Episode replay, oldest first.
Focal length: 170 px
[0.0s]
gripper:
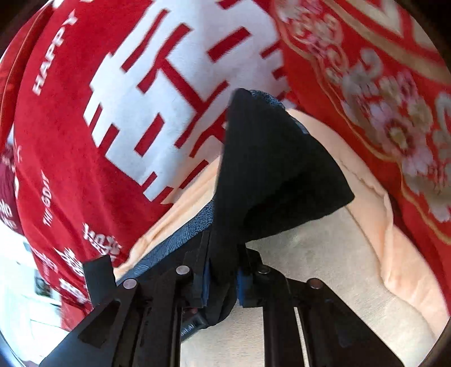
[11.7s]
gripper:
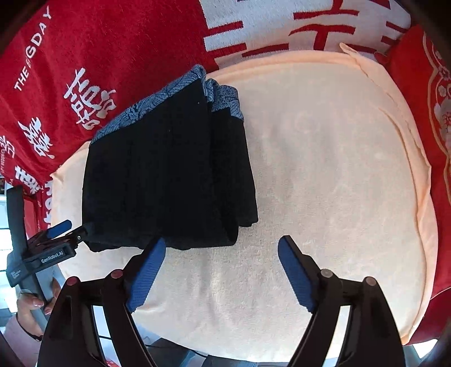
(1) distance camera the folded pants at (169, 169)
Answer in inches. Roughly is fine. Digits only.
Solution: 6
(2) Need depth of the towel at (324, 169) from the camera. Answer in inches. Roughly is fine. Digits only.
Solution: 6
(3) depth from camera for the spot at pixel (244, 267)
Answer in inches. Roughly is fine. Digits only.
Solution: 7
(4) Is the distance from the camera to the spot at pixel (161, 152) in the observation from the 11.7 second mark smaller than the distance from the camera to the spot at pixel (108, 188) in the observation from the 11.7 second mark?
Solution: yes
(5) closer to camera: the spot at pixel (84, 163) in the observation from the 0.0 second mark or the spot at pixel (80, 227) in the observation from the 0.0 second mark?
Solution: spot at pixel (84, 163) in the observation from the 0.0 second mark
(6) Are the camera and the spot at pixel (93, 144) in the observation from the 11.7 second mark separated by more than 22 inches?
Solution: no
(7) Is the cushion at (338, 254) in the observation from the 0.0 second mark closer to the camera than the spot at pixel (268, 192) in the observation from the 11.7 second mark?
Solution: yes
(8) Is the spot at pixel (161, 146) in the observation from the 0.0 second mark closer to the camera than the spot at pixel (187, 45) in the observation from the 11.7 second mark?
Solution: no
